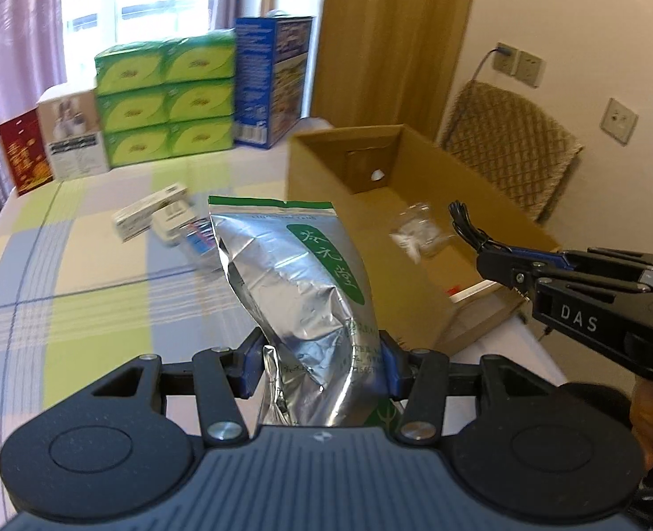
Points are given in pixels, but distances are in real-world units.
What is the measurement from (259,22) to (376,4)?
0.37m

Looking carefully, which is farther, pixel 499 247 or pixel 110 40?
pixel 110 40

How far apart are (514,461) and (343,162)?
507 mm

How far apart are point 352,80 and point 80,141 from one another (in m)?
0.67

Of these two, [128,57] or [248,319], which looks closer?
[248,319]

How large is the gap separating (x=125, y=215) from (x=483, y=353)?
51.8cm

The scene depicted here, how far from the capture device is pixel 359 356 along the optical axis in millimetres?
117

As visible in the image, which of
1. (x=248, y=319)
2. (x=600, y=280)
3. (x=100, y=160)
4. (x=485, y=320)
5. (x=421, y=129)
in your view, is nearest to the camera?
(x=600, y=280)

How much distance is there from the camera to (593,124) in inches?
21.77

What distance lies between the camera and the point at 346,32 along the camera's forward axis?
672mm

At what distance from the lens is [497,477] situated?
0.144 feet

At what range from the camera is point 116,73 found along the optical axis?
41.7cm

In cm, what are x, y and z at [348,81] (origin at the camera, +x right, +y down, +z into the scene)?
(5.8, -48.2, 77.7)

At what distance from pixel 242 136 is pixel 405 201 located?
1.180 ft

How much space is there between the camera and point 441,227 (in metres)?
0.51

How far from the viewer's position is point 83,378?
273 mm

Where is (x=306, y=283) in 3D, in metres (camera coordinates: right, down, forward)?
(-0.008, 0.007, 0.134)

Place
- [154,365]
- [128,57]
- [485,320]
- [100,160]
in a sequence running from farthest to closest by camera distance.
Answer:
[100,160] → [128,57] → [485,320] → [154,365]

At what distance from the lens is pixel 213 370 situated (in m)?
0.09

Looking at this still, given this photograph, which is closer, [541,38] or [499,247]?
[499,247]

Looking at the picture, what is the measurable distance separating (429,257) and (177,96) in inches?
20.55

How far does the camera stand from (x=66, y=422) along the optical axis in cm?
5.0

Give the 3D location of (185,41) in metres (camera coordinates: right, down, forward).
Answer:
(-0.243, -0.385, 0.437)
